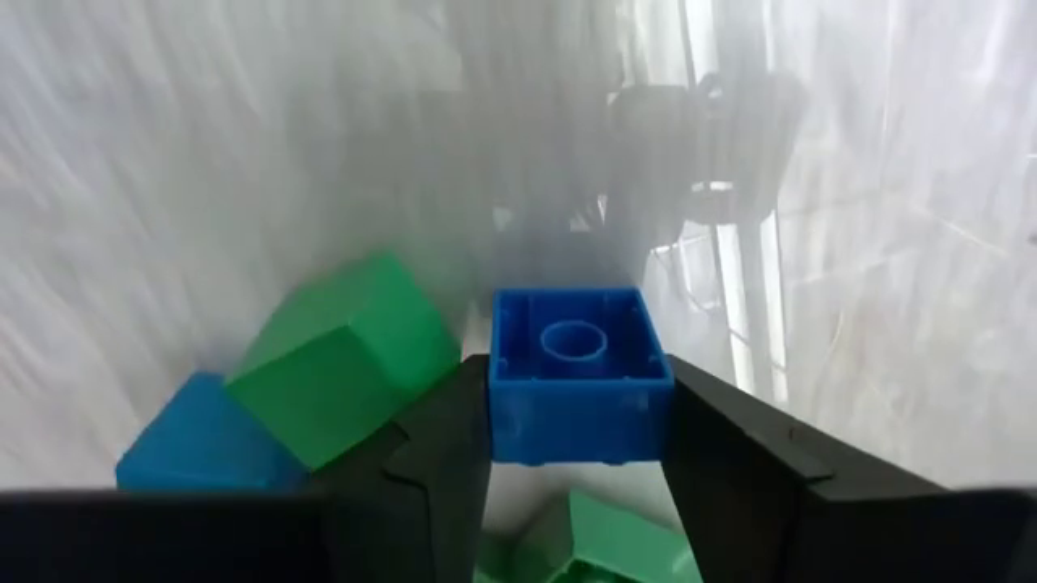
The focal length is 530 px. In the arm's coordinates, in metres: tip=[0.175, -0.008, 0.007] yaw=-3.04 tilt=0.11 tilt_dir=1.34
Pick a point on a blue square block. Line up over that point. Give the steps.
Blue square block: pixel (579, 373)
Going straight down, the gripper lands at: (568, 382)
Error right in the picture ≈ 0.001 m
Error up in the picture ≈ 0.010 m
Picture right, in the arm's axes = (cos(yaw), sin(yaw)) = (cos(-3.04), sin(-3.04)) = (-0.995, -0.101)
Picture up, in the arm's axes = (-sin(yaw), cos(yaw)) = (0.101, -0.995)
Move = error right × picture right + error up × picture up = 0.001 × (-0.995, -0.101) + 0.010 × (0.101, -0.995) = (0.000, -0.010) m
Target = tip + move = (0.175, -0.008) + (0.000, -0.010) = (0.175, -0.018) m
Distance to move = √(0.000² + (-0.010)²) = 0.010 m
Already lined up (within 0.02 m)? 0.010 < 0.02, so yes
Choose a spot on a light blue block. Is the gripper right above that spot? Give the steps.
Light blue block: pixel (192, 438)
Going straight down, the gripper lands at: (568, 382)
Error right in the picture ≈ -0.079 m
Error up in the picture ≈ -0.012 m
Picture right, in the arm's axes = (cos(yaw), sin(yaw)) = (cos(-3.04), sin(-3.04)) = (-0.995, -0.101)
Picture up, in the arm's axes = (-sin(yaw), cos(yaw)) = (0.101, -0.995)
Move = error right × picture right + error up × picture up = -0.079 × (-0.995, -0.101) + (-0.012) × (0.101, -0.995) = (0.077, 0.020) m
Target = tip + move = (0.175, -0.008) + (0.077, 0.020) = (0.252, 0.012) m
Distance to move = √(0.077² + 0.020²) = 0.080 m
Lined up (within 0.02 m)? 0.080 ≥ 0.02, so no
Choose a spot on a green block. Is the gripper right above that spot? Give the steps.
Green block: pixel (345, 376)
Going straight down, the gripper lands at: (568, 382)
Error right in the picture ≈ -0.041 m
Error up in the picture ≈ 0.009 m
Picture right, in the arm's axes = (cos(yaw), sin(yaw)) = (cos(-3.04), sin(-3.04)) = (-0.995, -0.101)
Picture up, in the arm's axes = (-sin(yaw), cos(yaw)) = (0.101, -0.995)
Move = error right × picture right + error up × picture up = -0.041 × (-0.995, -0.101) + 0.009 × (0.101, -0.995) = (0.042, -0.005) m
Target = tip + move = (0.175, -0.008) + (0.042, -0.005) = (0.217, -0.013) m
Distance to move = √(0.042² + (-0.005)²) = 0.042 m
Lined up (within 0.02 m)? 0.042 ≥ 0.02, so no
